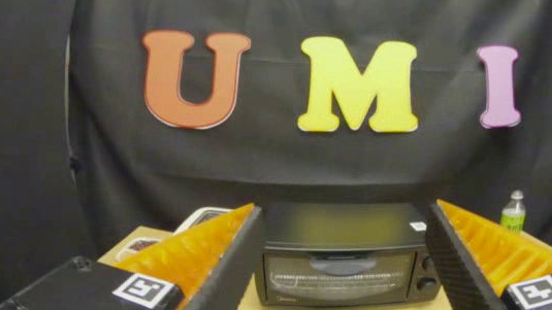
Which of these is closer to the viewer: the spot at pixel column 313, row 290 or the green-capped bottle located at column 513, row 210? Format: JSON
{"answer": "spot at pixel column 313, row 290"}
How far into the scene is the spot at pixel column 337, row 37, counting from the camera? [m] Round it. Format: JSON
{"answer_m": 0.87}
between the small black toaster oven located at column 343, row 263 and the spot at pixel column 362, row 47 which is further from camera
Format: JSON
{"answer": "spot at pixel column 362, row 47"}
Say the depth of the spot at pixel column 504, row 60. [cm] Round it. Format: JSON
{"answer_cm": 82}
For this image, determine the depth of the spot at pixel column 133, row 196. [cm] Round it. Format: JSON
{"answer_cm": 96}
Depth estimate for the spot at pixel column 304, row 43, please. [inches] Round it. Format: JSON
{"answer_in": 34}
